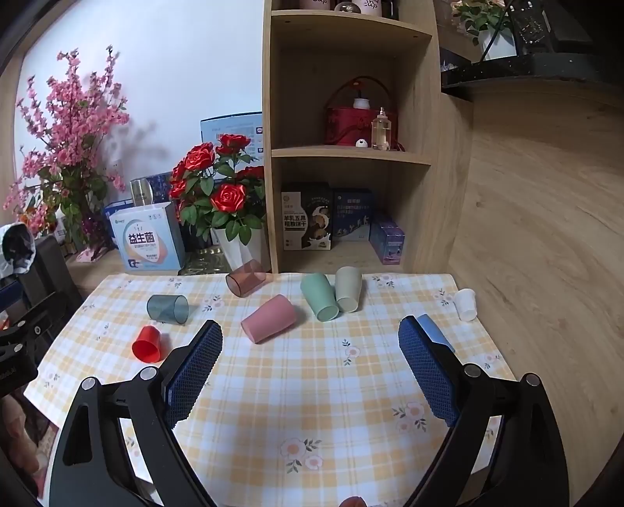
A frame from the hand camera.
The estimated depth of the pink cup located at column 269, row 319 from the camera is 47.4 cm.
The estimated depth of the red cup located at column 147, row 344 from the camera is 42.1 cm.
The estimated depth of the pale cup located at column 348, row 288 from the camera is 56.0 cm.
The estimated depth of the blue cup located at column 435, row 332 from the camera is 41.5 cm.
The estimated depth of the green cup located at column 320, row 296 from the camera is 53.4 cm.
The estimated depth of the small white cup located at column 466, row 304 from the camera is 50.1 cm.
